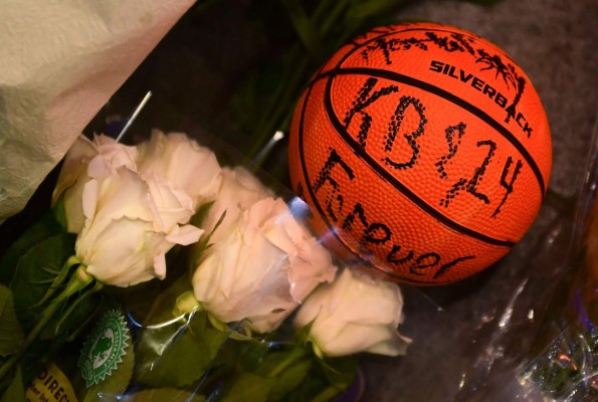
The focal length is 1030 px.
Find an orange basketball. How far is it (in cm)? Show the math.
Pixel: (421, 152)
Edge pixels: (321, 69), (522, 234)
Size in the image = sqrt((522 - 321)**2 + (234 - 69)**2) = 260 px
Real size ~ 13.7 cm
Distance = focal length * real size / size in the image = 1030 * 13.7 / 260 = 54.3 cm
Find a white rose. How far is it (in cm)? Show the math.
Pixel: (122, 212)
Edge pixels: (75, 144), (164, 276)
Size in the image = sqrt((164 - 75)**2 + (276 - 144)**2) = 159 px
Real size ~ 7.3 cm
Distance = focal length * real size / size in the image = 1030 * 7.3 / 159 = 47.3 cm
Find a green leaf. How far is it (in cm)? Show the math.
Pixel: (38, 273)
Edge pixels: (17, 316), (60, 233)
Size in the image = sqrt((60 - 17)**2 + (316 - 233)**2) = 93 px
Real size ~ 4.5 cm
Distance = focal length * real size / size in the image = 1030 * 4.5 / 93 = 49.8 cm
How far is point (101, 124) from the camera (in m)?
0.578
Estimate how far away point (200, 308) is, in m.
0.481
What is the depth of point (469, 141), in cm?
53.1
